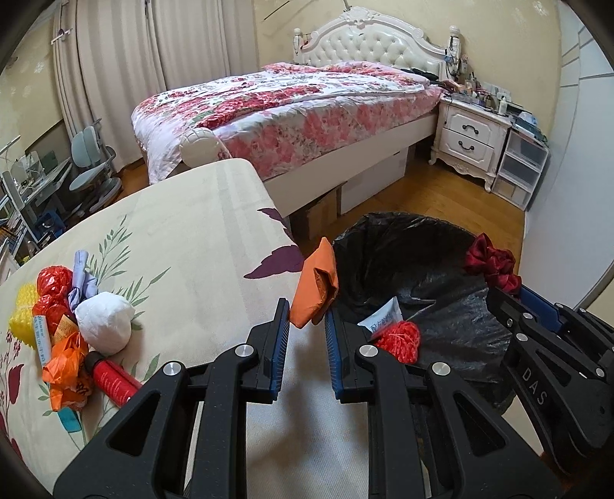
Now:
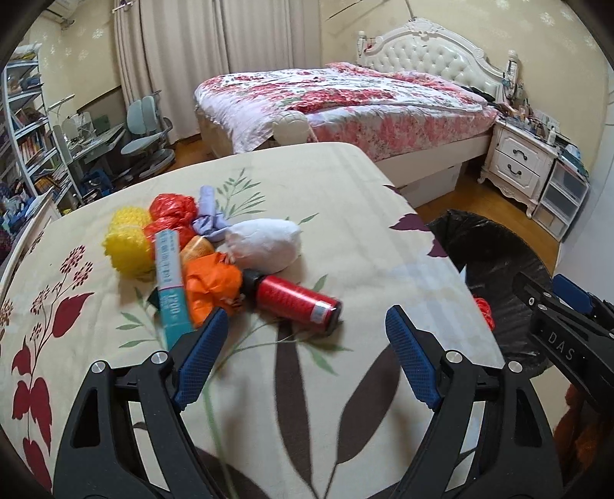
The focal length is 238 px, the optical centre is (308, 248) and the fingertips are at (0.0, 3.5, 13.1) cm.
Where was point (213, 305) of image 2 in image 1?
[62, 393]
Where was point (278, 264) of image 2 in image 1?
[110, 347]
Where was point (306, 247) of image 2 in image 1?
[149, 317]
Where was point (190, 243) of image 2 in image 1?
[60, 322]
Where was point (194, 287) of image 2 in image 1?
[47, 378]
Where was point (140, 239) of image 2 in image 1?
[30, 320]
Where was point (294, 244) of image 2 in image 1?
[113, 327]
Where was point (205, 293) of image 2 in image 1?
[54, 383]
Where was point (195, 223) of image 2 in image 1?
[69, 296]
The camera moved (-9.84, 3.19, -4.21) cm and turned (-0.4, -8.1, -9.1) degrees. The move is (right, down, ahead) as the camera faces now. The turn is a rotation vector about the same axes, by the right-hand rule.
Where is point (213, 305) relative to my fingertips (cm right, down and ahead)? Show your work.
In image 1: (62, 393)
Lens distortion: too large to triangulate
Depth ≈ 12.5 cm
Right of the camera ≈ -5.4 cm
Down from the camera ≈ 3.3 cm
From the fingertips = (right, down, depth) − fingertips = (-5.4, 3.3, 12.5) − (0.0, 3.5, 13.1) = (-5.4, -0.2, -0.6) cm
If I closed now, would that point be between the fingertips? no
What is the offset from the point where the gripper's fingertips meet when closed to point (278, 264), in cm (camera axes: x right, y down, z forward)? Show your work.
In image 1: (110, 347)
Lens distortion: too large to triangulate
Depth ≈ 16.4 cm
Right of the camera = (x − centre x) × depth ÷ focal length = (278 − 308) × 16.4 ÷ 238 = -2.1 cm
Down from the camera = (y − centre y) × depth ÷ focal length = (264 − 248) × 16.4 ÷ 238 = 1.1 cm
From the fingertips = (right, down, depth) − fingertips = (-2.1, 1.1, 16.4) − (0.0, 3.5, 13.1) = (-2.1, -2.4, 3.3) cm
If I closed now, would that point be between the fingertips? no
